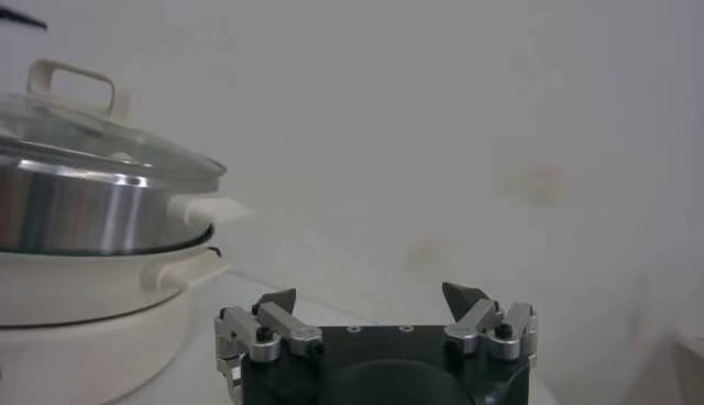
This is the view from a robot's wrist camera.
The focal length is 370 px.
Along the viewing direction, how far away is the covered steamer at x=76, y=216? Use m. 0.254 m
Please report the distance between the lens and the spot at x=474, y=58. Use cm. 58.8 cm
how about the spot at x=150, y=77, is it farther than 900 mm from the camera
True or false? false
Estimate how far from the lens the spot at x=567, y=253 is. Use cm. 59.0 cm
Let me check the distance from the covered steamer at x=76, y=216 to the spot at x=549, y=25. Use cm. 65.0 cm
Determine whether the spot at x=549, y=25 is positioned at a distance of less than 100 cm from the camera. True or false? true
